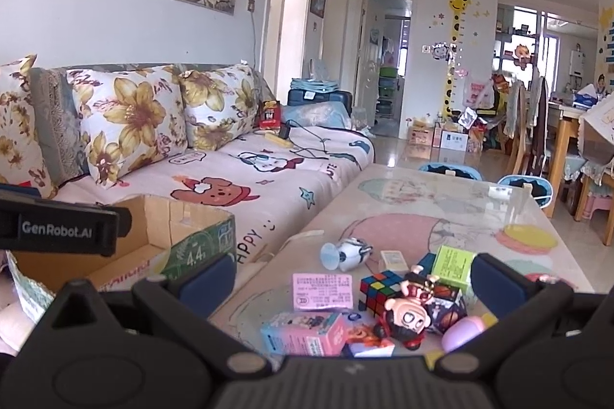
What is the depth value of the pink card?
15.6 inches from the camera.

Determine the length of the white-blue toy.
Estimated 3.3 inches.

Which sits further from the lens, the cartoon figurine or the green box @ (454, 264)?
The green box is more distant.

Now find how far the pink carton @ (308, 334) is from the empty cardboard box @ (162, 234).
Close to 14.8 inches.

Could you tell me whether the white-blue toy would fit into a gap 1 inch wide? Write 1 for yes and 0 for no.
0

